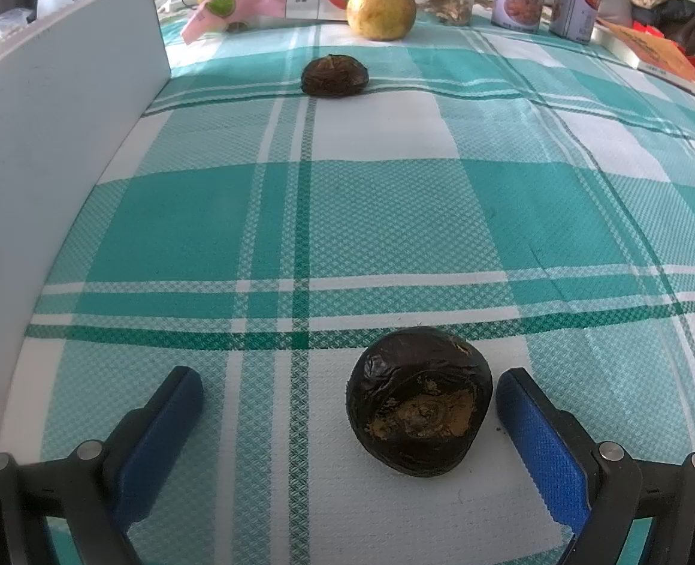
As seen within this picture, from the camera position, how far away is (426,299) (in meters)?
0.131

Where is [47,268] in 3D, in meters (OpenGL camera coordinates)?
(-0.147, 0.005, -0.138)

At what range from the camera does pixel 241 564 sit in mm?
80

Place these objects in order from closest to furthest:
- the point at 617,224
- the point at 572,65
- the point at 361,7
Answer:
the point at 617,224 → the point at 361,7 → the point at 572,65

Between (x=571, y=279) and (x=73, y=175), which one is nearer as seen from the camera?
(x=571, y=279)

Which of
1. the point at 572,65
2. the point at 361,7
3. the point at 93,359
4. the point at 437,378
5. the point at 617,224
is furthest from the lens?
the point at 572,65

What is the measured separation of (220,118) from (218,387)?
0.170 m

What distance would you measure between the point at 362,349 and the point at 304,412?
0.093ft

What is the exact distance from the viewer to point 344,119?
0.656 ft

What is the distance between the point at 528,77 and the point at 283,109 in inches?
8.18

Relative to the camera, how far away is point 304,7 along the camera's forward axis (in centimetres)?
30.1

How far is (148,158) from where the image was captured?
18.6 cm

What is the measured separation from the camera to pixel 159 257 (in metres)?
0.144

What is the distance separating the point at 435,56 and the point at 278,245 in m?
0.235

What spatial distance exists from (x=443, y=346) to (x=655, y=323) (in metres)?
0.112

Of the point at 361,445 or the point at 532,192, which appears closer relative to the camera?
the point at 361,445

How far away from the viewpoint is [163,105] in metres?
0.225

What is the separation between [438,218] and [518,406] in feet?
0.286

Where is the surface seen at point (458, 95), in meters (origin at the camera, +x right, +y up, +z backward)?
(0.075, 0.126, -0.220)

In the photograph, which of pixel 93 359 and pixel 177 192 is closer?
pixel 93 359

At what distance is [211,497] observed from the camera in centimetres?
9.2

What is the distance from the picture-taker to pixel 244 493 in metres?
0.093

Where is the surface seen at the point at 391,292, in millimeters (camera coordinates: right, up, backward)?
(16, -4, -132)
